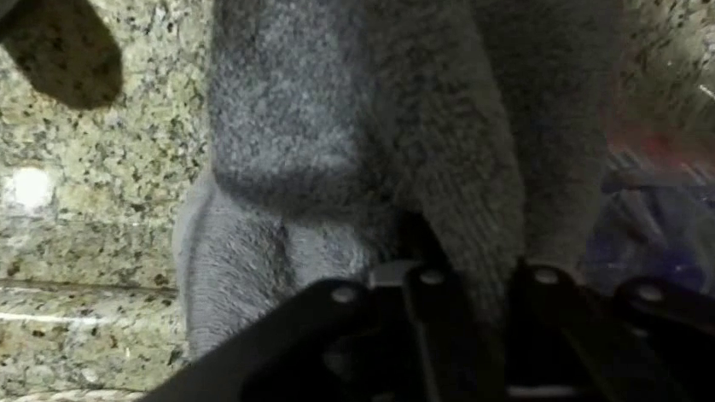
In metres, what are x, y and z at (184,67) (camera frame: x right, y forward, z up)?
(-0.122, 0.438, 0.094)

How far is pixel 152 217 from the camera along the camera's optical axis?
50.4cm

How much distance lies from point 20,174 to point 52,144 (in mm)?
38

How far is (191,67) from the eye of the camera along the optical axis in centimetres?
43.9

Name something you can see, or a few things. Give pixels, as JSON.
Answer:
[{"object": "towel", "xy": [324, 83]}]

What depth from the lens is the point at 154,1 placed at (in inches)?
16.17

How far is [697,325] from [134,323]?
371 millimetres

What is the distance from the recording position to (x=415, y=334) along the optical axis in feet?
0.34

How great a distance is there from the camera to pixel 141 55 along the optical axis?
1.408 feet

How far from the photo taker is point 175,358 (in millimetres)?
429

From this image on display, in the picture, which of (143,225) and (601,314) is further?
(143,225)

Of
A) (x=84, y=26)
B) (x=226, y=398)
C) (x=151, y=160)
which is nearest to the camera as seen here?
(x=226, y=398)

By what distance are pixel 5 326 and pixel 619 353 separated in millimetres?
408

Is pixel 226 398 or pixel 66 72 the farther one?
pixel 66 72

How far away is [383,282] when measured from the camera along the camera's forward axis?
129mm

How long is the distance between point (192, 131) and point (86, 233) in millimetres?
119

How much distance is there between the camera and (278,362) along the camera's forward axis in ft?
0.33

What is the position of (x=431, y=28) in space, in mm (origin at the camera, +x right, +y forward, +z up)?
(17, 143, 40)
